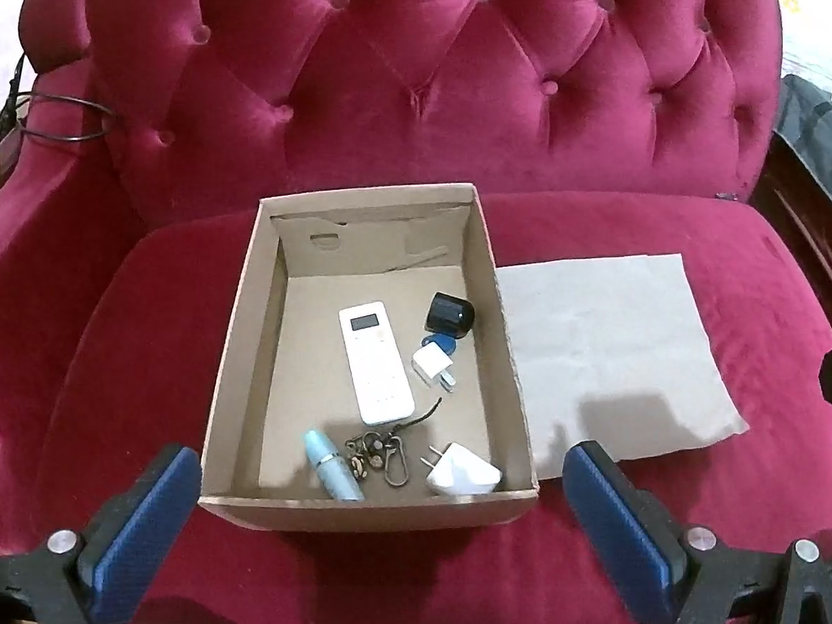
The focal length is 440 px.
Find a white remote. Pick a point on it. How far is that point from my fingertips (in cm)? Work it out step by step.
Where the fingertips would meet: pixel (377, 431), depth ≈ 13.1 cm
White remote: pixel (376, 373), depth ≈ 39.8 cm
Forward = object depth − fingertip depth = 39.8 − 13.1 = 26.7 cm
Right of the fingertips ≈ -0.2 cm
Down from the fingertips ≈ 1.6 cm
Total distance = √(forward² + right² + down²) = √(26.7² + (-0.2)² + 1.6²) = 26.7 cm
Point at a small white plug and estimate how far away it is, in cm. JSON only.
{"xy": [431, 363], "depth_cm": 39.6}
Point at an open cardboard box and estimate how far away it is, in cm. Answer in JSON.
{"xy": [237, 326], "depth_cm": 34.0}
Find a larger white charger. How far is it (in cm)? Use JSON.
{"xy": [464, 472], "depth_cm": 33.2}
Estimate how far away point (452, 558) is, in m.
0.313
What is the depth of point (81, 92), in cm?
47.2
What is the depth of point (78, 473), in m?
0.370
